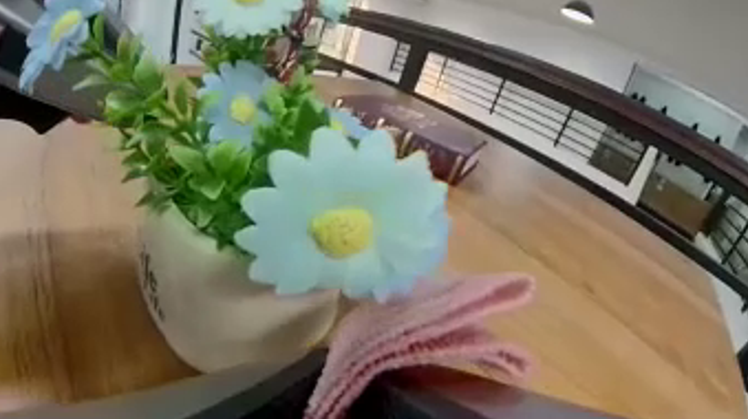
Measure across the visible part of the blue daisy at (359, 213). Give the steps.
True size ≈ 5.9 cm
Opposite edges: (243, 208), (445, 218)
Size in pixels = sqrt((445 - 243)^2 + (218 - 208)^2) = 202 px
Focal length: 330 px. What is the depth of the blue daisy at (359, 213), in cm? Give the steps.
Distance from the camera = focal length * true size / size in pixels = 330 * 5.9 / 202 = 9.6 cm
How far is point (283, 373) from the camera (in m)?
0.087
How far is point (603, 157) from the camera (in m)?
4.558
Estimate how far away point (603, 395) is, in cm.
18.0
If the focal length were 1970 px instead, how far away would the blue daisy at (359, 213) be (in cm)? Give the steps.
Distance from the camera = focal length * true size / size in pixels = 1970 * 5.9 / 202 = 57.5 cm
